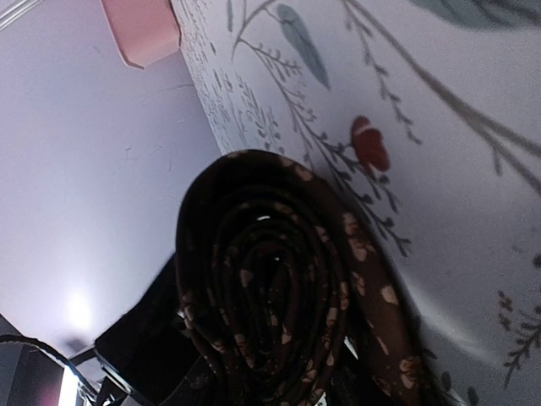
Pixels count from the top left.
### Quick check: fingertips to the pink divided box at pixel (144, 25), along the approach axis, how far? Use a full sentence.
Ignoring sideways offset, the pink divided box at pixel (144, 25) is ahead of the fingertips along the approach axis by 30.0 cm.

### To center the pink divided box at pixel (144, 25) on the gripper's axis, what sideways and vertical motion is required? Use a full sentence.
To line the gripper up with the pink divided box at pixel (144, 25) in its own frame, it should move 16.2 cm to the left and 16.3 cm up.

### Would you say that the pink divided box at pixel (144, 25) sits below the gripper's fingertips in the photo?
No.

